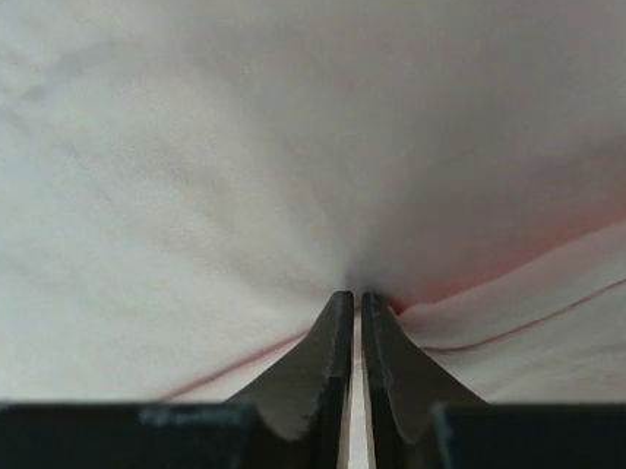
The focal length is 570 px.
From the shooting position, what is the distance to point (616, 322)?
12.6cm

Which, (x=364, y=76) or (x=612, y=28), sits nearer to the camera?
(x=612, y=28)

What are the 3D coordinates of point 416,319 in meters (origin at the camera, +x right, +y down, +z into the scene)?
(0.027, 0.022, 0.147)

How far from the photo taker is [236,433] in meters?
0.041

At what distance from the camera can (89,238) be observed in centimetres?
18.2

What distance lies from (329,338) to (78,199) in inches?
4.05

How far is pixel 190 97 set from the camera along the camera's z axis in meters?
0.144

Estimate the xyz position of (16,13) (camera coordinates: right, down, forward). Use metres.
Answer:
(-0.077, -0.058, 0.155)

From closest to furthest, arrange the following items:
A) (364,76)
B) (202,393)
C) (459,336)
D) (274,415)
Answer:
(274,415) → (364,76) → (459,336) → (202,393)

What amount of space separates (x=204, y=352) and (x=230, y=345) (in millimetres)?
11

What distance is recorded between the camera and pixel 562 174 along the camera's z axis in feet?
0.380

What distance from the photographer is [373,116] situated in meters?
0.127

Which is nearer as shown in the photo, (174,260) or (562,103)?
(562,103)

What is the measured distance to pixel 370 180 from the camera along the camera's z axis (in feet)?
0.442

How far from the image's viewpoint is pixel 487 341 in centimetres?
14.2

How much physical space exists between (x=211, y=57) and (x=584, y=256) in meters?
0.097

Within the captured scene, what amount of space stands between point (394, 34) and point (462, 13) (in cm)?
1.5

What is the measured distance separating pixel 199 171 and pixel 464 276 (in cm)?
7.3

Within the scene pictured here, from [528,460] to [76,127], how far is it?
15.8 centimetres

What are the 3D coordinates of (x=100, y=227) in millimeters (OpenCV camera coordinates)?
(-64, -2, 178)

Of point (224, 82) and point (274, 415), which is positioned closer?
point (274, 415)

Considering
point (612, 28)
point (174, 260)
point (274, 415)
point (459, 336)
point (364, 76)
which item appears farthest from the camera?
point (174, 260)

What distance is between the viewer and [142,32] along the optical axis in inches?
5.58
